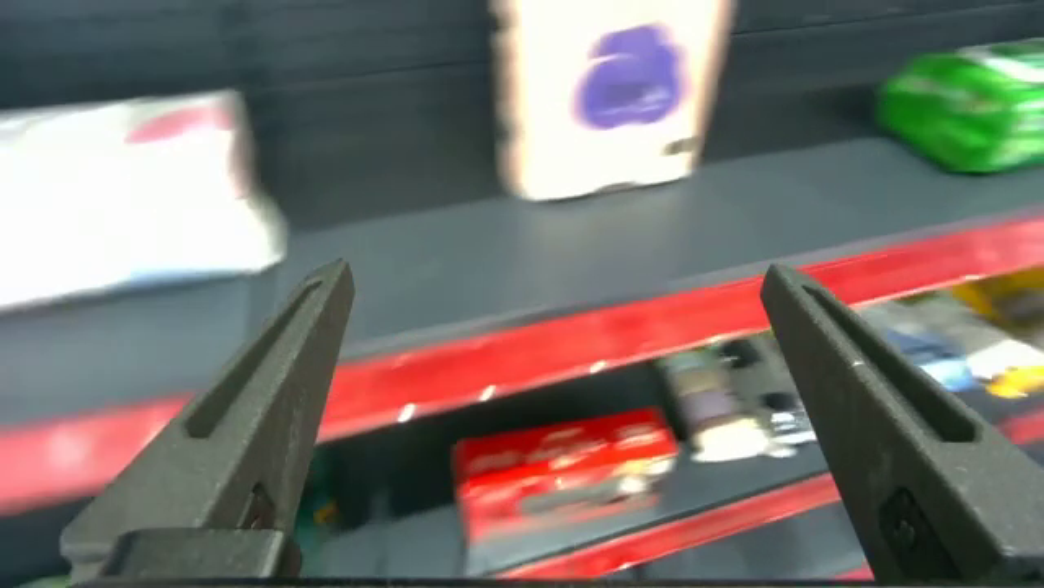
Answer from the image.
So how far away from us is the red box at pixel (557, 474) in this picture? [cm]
~59.4 cm.
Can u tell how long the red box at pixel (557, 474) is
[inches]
~9.9 in.
